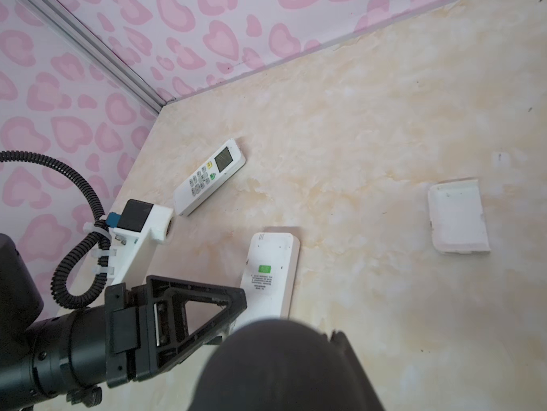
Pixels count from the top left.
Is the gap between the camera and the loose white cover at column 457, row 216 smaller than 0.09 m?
nope

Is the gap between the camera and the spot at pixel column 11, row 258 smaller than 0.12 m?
nope

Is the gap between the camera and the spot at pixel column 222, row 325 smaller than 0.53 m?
yep

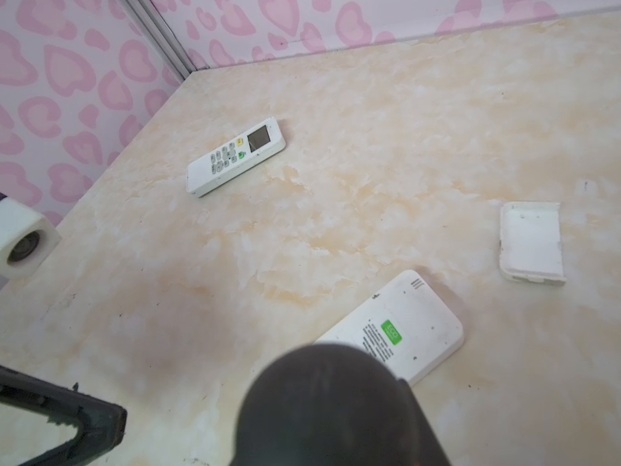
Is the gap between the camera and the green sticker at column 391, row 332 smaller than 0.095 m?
nope

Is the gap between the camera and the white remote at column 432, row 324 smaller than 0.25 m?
yep

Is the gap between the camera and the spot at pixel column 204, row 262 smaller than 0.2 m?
nope

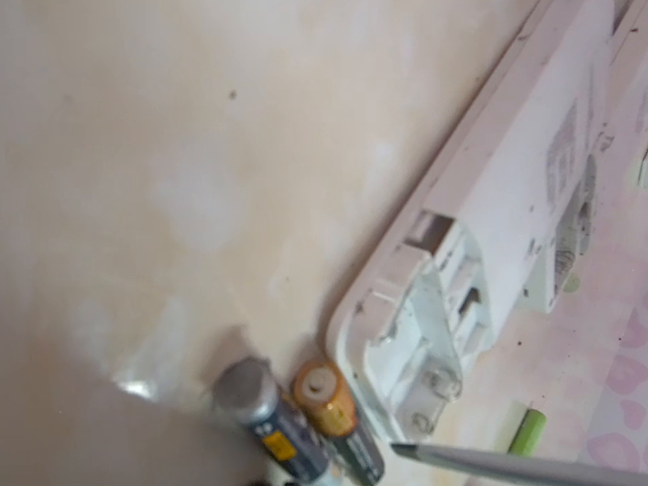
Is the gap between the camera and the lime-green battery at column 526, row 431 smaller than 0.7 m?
yep

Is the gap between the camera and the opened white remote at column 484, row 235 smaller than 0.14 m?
yep

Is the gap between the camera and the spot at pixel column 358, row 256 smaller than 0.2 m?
yep

